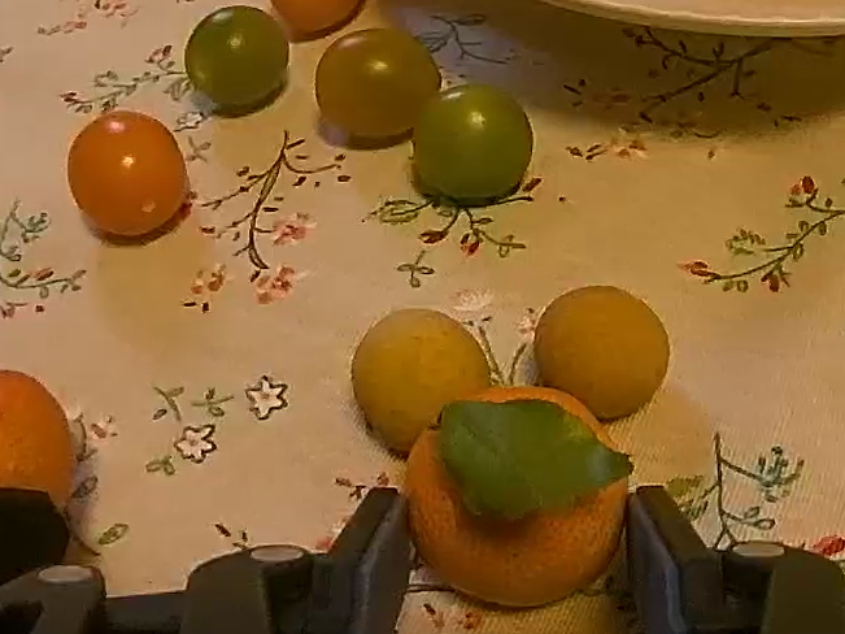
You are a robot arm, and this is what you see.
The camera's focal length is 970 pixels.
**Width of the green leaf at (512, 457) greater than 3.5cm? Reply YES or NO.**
NO

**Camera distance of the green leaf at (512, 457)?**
It's 0.134m away.

